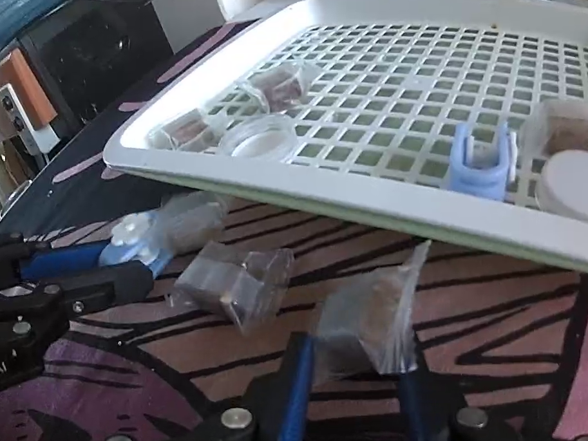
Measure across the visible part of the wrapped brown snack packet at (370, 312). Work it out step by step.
Actual size ~ 2.8 cm
Edge pixels: (321, 305), (411, 318)
Size in the image = sqrt((411 - 321)**2 + (318 - 305)**2) = 91 px
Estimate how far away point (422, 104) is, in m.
0.204
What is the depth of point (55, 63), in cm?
32.3
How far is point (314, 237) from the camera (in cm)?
17.0
